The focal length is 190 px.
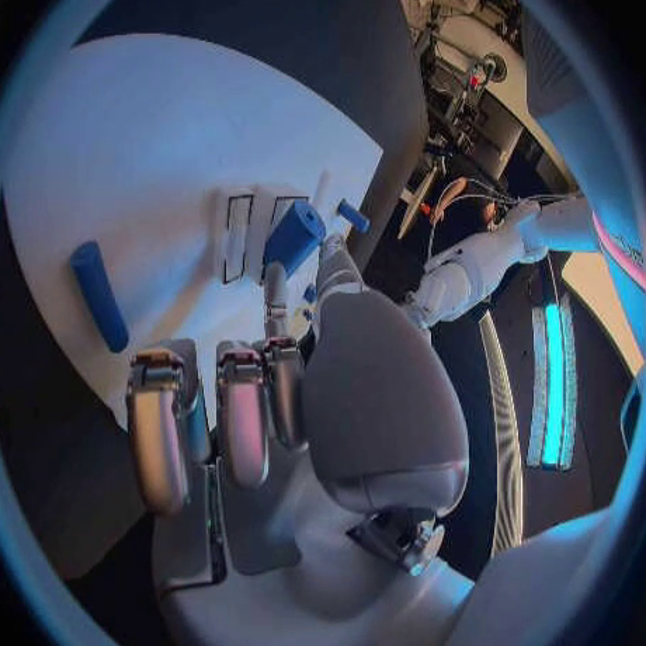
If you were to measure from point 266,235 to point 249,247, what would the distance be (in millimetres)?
15

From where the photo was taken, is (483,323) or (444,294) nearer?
(444,294)

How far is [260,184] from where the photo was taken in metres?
0.120

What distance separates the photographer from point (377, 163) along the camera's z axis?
26.4 cm

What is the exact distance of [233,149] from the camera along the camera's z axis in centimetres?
8.7

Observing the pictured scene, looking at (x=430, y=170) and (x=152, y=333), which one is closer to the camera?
(x=152, y=333)

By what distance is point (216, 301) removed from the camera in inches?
5.84

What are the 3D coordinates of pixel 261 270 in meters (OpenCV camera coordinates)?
(-0.051, -0.036, 0.152)

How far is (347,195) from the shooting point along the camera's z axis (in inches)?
9.57

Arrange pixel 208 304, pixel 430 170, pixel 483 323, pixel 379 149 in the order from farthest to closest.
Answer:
pixel 483 323 > pixel 430 170 > pixel 379 149 > pixel 208 304

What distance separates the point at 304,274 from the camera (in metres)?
0.265

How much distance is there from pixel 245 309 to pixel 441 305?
1.106 feet

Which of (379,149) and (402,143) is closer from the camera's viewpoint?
(379,149)

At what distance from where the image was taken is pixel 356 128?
168 millimetres

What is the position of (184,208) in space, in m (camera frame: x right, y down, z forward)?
(-0.078, -0.053, 0.082)

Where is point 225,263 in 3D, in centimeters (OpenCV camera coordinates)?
(-6.9, -3.4, 12.1)

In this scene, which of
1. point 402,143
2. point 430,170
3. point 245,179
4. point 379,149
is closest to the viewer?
point 245,179

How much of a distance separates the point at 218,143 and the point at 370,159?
0.235 metres

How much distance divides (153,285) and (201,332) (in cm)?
6.7

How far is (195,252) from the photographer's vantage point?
0.343 ft

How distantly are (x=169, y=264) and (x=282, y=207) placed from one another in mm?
84

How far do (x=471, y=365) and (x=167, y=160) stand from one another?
2.404 metres

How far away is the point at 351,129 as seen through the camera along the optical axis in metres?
0.164
